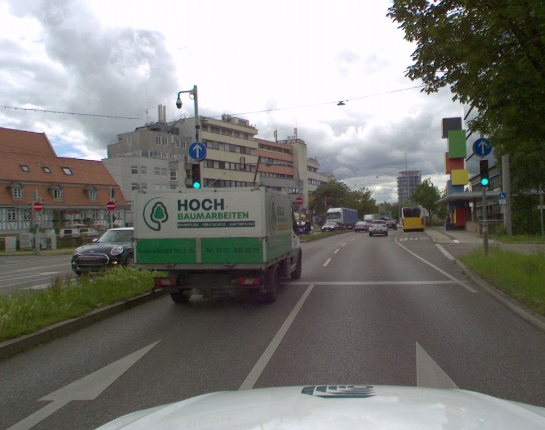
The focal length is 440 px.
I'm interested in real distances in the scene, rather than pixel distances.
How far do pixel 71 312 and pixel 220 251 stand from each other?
2.57 m

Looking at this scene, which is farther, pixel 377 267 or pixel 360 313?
pixel 377 267

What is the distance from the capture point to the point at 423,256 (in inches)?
670

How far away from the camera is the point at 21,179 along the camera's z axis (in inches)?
2272

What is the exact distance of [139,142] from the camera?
8083cm

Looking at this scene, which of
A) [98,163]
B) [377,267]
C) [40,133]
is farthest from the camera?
[40,133]

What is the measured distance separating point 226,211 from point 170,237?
91 cm

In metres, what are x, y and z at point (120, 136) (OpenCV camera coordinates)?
(-26.62, -13.93, 84.12)

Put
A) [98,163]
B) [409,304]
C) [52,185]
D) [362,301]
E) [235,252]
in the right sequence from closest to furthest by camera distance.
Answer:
[235,252] < [409,304] < [362,301] < [52,185] < [98,163]

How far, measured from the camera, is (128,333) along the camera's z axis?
652cm

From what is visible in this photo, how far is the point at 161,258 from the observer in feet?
22.1

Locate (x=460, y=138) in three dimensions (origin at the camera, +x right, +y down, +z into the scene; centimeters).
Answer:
(2025, -812, 4469)

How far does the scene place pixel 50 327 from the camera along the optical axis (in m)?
6.44

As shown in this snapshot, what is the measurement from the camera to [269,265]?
7613 millimetres

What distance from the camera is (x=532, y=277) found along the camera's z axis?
8.49 m

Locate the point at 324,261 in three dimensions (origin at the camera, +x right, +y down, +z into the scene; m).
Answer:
(2.00, 1.70, 16.13)

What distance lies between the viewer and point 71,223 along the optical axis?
60489 mm

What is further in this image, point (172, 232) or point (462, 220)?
point (462, 220)

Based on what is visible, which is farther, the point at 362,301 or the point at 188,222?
the point at 362,301

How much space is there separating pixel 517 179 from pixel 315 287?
79.9ft

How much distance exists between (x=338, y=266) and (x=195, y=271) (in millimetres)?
8299

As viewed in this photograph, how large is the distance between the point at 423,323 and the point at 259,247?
2.69 m

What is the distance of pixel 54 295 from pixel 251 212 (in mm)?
3804
